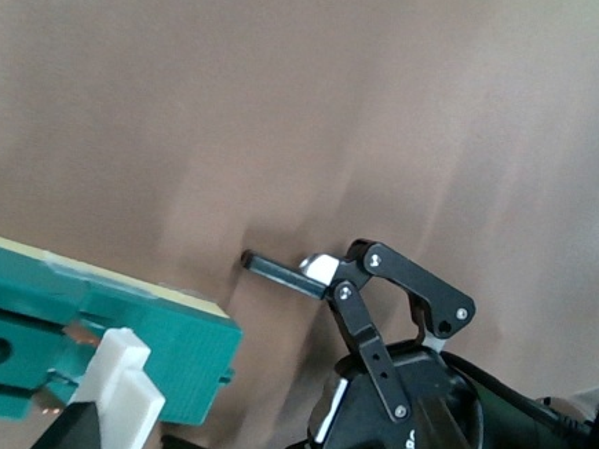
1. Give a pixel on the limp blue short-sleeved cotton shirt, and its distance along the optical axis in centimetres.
No limp blue short-sleeved cotton shirt in view, so I can't say.
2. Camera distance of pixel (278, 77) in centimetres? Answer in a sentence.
The camera sees pixel (278, 77) at a depth of 23.3 cm.
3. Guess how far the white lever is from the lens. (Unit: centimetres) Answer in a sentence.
The range from the camera to the white lever is 14.5 cm.
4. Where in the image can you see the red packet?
I'd need a view that shows the red packet, and this one doesn't.
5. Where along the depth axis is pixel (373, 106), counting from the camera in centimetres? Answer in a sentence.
Pixel (373, 106) lies at roughly 26.4 cm from the camera.
